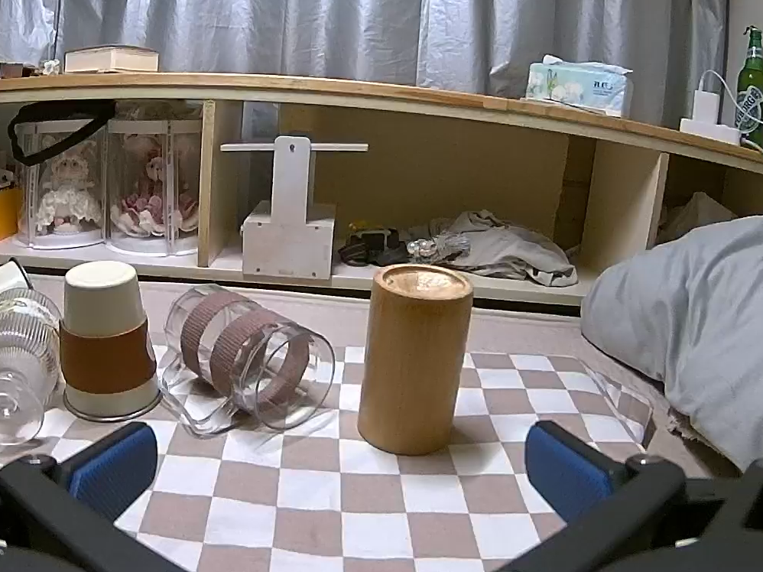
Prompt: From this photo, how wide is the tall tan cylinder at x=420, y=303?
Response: 2.6 in

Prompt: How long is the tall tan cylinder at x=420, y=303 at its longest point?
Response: 5.2 in

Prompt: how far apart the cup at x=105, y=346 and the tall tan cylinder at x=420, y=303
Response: 8.8 in

